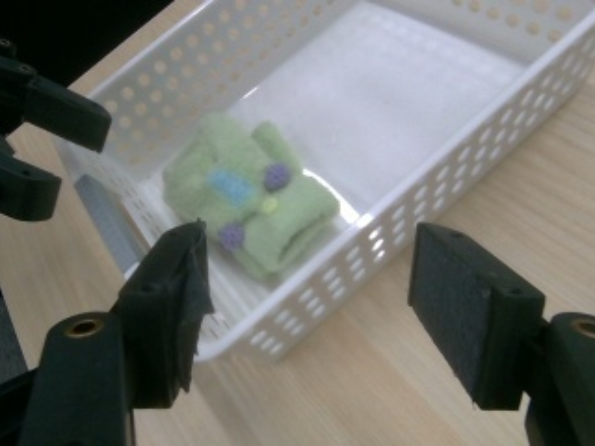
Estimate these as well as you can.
Query: If I'm looking through this camera, how far away is pixel (568,39)?
[A] 0.099m
[B] 0.029m
[C] 0.184m
[D] 0.053m
Result: [C]
Query: From this vantage point, how far off is pixel (383,153)?
[A] 0.872m
[B] 0.596m
[C] 0.408m
[D] 0.279m
Result: [D]
Query: Pixel (307,268) is less than 0.09m from camera, true?
[A] No
[B] Yes
Result: [A]
Query: what's the real distance pixel (30,97) to pixel (383,153)
[A] 0.933m
[B] 0.099m
[C] 0.209m
[D] 0.442m
Result: [C]
Query: Please tell me the depth of pixel (246,398) as seen from the camera.
[A] 0.229m
[B] 0.116m
Result: [A]
Query: Pixel (473,354) further away than pixel (30,97)?
[A] No
[B] Yes
Result: [A]
Query: Estimate how far pixel (566,419) lies from pixel (307,268) in the physical scene.
[A] 0.108m
[B] 0.053m
Result: [A]
